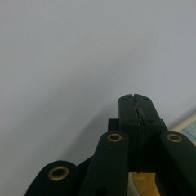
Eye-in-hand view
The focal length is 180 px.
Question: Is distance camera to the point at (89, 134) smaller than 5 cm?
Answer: No.

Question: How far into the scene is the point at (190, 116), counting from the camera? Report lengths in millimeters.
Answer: 120 mm.

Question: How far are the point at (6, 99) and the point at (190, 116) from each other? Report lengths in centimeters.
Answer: 14 cm.

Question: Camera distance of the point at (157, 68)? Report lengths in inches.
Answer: 5 in.

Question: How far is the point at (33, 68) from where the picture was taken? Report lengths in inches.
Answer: 6 in.

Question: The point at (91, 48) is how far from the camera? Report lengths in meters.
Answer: 0.15 m.

